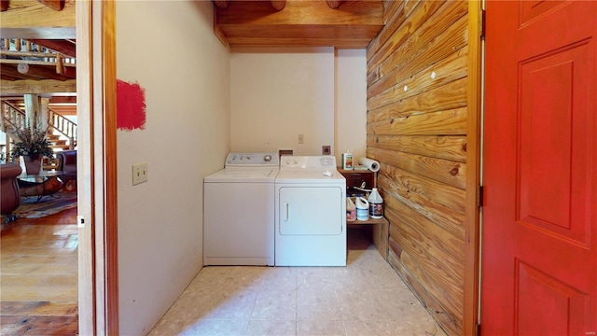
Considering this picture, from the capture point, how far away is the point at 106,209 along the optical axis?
1.04 meters

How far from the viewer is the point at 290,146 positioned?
2.91m

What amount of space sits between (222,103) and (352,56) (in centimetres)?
170

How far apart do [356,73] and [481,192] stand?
2223 mm

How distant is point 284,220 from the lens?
2.07 metres

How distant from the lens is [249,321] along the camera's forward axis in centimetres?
146

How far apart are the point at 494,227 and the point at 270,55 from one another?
275 centimetres

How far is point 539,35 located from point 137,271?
2079 millimetres

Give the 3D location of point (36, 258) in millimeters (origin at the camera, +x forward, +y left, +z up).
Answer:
(2232, 2549, -877)

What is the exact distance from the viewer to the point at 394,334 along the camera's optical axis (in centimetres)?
135

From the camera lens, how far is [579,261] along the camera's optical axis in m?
0.73

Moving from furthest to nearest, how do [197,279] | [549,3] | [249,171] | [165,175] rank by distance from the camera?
1. [249,171]
2. [197,279]
3. [165,175]
4. [549,3]

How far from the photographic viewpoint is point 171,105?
1553 mm

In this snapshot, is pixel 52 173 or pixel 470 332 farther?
pixel 52 173

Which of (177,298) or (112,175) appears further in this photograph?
(177,298)

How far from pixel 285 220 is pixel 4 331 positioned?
1837 millimetres

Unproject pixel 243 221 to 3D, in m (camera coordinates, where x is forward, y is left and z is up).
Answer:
(2.08, 0.50, -0.49)

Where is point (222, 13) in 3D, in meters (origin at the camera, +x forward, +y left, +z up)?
(2.27, 0.75, 1.53)

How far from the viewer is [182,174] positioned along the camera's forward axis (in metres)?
1.70

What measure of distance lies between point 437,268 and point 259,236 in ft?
4.57

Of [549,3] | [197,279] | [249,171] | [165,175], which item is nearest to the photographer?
[549,3]

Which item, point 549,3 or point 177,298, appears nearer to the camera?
point 549,3

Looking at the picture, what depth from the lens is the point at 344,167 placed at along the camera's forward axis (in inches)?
104
